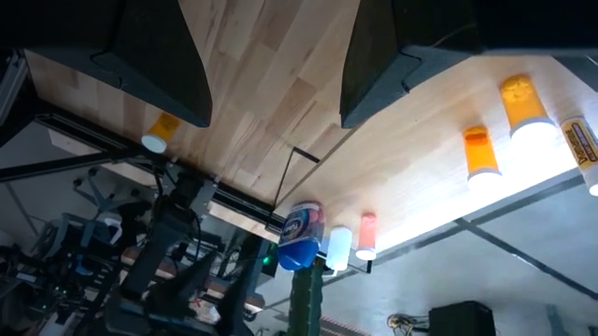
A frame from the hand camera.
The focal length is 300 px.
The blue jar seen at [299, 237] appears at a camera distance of 411 millimetres.
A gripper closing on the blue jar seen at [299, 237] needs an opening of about 61 millimetres.
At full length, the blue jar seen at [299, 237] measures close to 98 millimetres.
